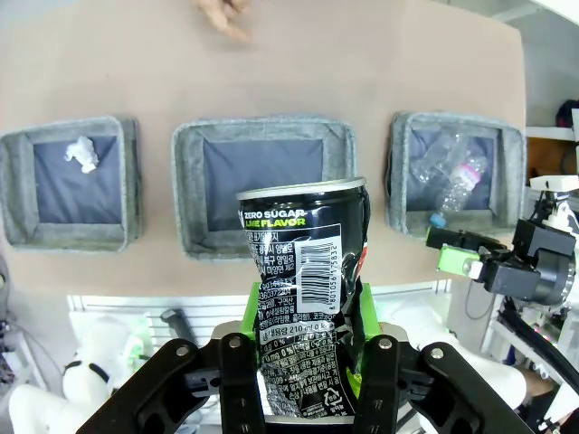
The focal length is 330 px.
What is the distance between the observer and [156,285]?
0.594m

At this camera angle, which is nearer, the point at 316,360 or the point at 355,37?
the point at 316,360

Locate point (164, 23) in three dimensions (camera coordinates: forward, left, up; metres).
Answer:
(0.478, 0.232, 0.353)

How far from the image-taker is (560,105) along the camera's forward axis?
5.318ft

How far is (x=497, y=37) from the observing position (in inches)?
21.69

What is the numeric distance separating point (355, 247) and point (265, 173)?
462 mm

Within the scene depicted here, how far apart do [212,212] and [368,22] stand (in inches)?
17.94

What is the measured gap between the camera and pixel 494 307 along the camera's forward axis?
1.853 meters

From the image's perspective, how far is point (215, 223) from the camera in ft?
1.884

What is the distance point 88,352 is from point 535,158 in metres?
2.180

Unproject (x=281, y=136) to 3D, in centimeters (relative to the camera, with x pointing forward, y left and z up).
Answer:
(54.9, 2.2, 14.5)

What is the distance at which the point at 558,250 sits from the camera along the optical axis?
271 mm

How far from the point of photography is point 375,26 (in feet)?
1.719

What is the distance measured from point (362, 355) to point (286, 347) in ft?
0.103

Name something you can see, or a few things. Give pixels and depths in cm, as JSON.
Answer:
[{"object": "crushed dark can", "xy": [303, 289], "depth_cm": 11.8}]

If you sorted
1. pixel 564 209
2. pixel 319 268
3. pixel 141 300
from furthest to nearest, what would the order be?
1. pixel 141 300
2. pixel 564 209
3. pixel 319 268

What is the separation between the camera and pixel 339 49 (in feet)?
1.736

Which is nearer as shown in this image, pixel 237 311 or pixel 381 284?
pixel 381 284
